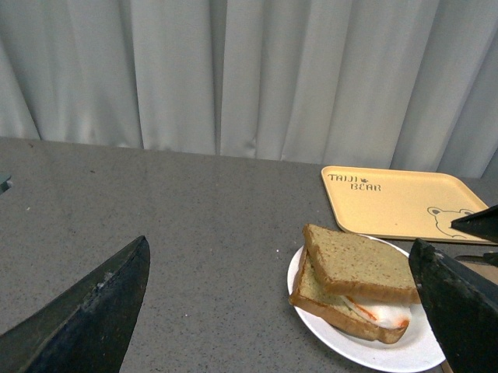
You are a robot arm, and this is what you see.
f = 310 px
Prompt: does the slice at pixel [308, 295] fall within 500 mm of gripper tips
A. No B. Yes
Response: B

